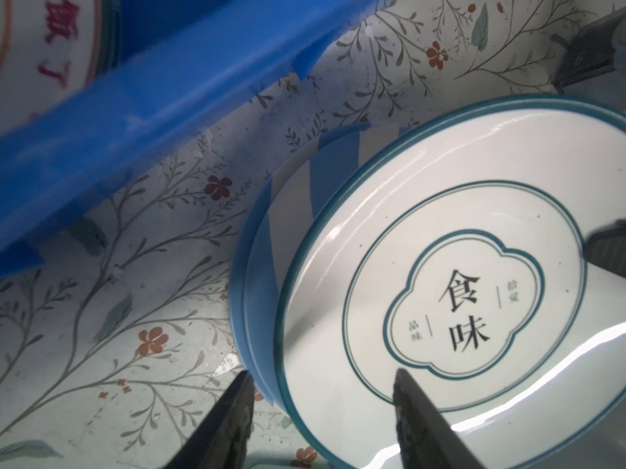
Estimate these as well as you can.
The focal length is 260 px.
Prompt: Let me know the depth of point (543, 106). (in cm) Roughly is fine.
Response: approx. 9 centimeters

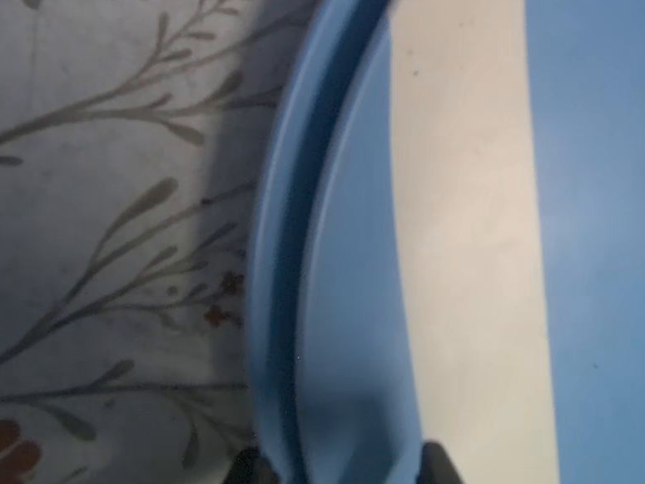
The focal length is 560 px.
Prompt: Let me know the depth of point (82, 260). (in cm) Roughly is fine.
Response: approx. 9 centimeters

